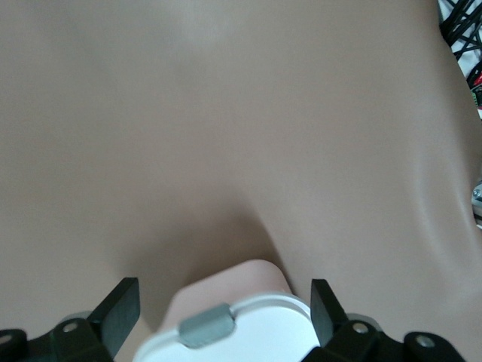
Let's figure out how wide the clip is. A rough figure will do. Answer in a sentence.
The true width of the clip is 3 centimeters.

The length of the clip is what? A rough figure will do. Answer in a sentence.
Physically, the clip is about 7 centimeters in length.

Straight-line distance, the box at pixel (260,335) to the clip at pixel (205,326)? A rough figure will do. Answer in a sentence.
distance from the box to the clip is roughly 6 centimeters

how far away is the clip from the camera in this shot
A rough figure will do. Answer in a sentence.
The clip is at a depth of 32 centimeters.

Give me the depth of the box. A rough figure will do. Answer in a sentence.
Along the camera's viewing axis, the box is 33 centimeters out.

